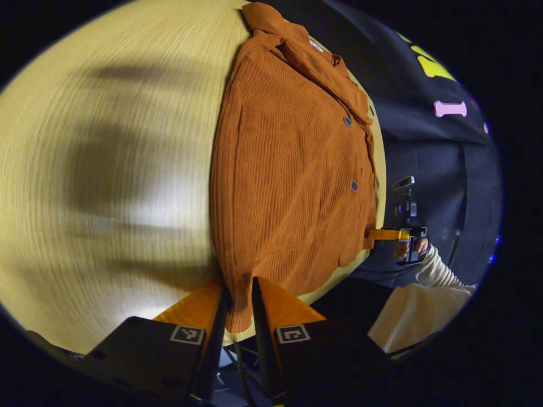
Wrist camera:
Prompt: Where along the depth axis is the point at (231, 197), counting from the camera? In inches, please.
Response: 5 inches.

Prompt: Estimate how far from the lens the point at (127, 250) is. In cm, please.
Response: 7 centimetres.

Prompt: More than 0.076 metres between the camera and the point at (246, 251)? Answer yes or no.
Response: Yes.

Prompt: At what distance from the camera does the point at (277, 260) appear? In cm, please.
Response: 16 centimetres.

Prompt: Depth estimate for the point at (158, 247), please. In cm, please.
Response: 9 centimetres.

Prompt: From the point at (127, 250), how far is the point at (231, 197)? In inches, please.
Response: 3 inches.

